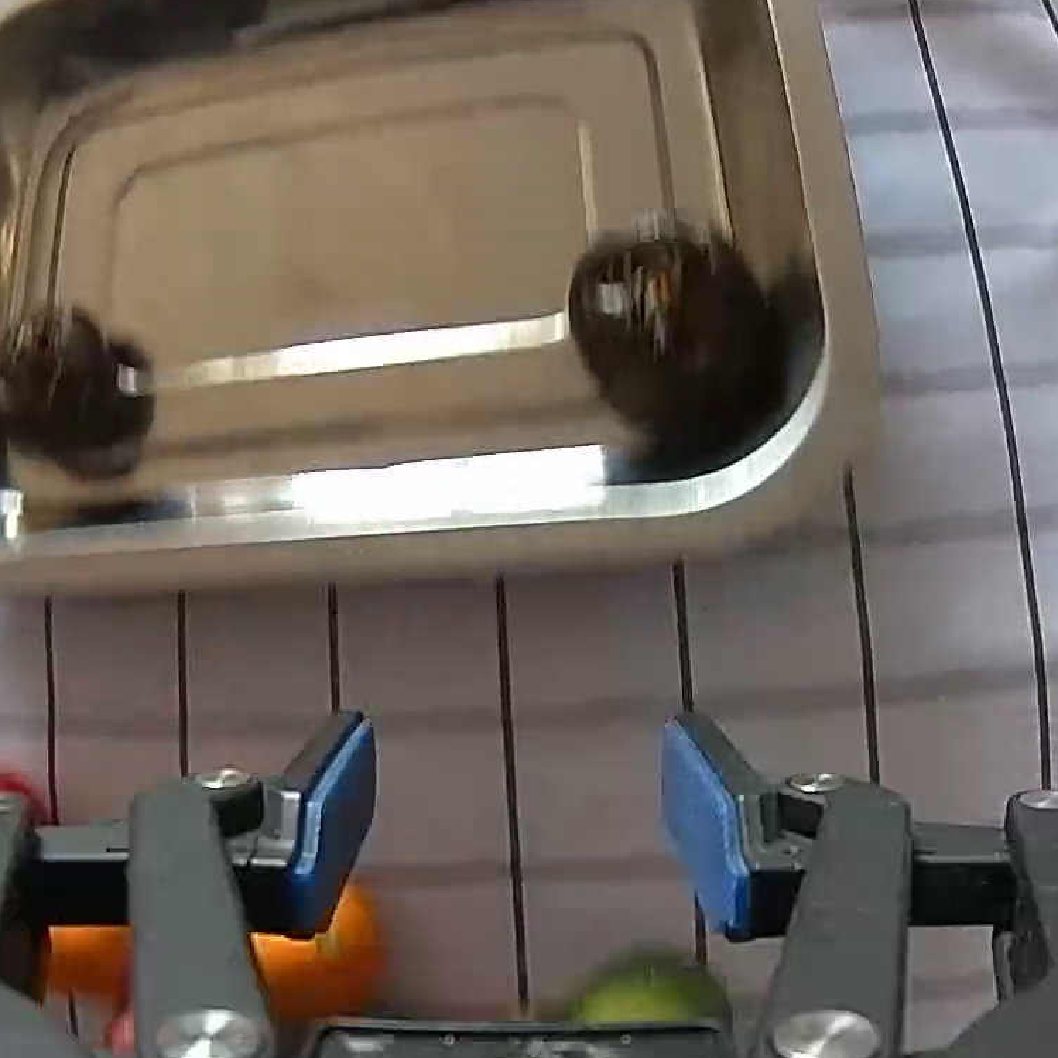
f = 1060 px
need width of the dark round fruit at x=673, y=319
Answer in inches. Measured across, the dark round fruit at x=673, y=319 comes to 1.7 inches.
Please report the distance between the lens and the dark round fruit at x=673, y=319. Answer in inches. From where the picture was taken, the dark round fruit at x=673, y=319 is about 8.7 inches away.
